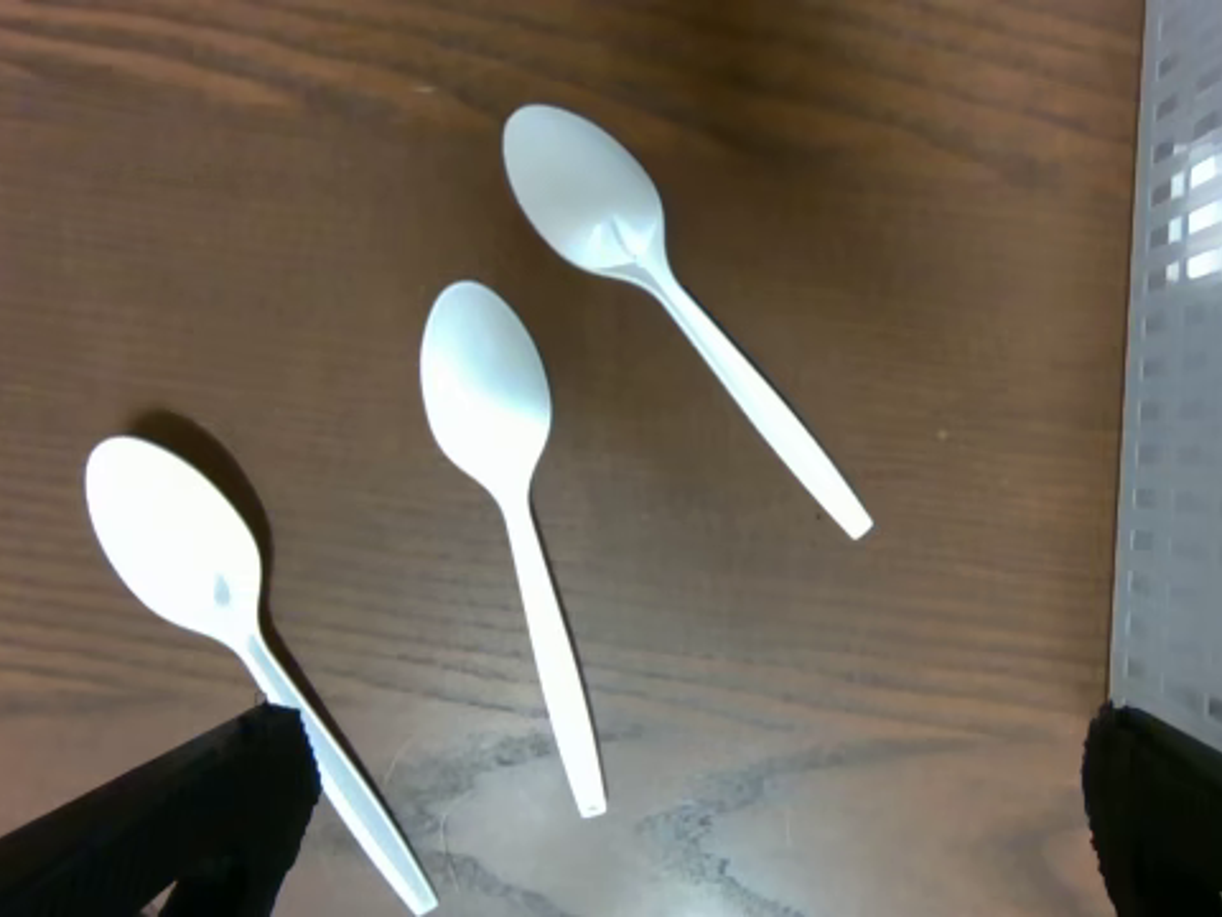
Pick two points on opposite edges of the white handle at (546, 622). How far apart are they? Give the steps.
True size ≈ 10.2 cm
Edge pixels: (516, 500), (595, 816)
Apparent size = √((595 - 516)² + (816 - 500)²) = 326 px
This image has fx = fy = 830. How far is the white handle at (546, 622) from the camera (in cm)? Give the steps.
Depth = focal length × true size / apparent size = 830 × 10.2 / 326 = 26.0 cm
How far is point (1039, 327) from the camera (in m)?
0.27
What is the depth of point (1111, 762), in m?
0.09
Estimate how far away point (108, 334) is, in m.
0.24
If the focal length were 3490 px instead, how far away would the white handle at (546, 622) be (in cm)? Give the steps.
Depth = focal length × true size / apparent size = 3490 × 10.2 / 326 = 109.2 cm
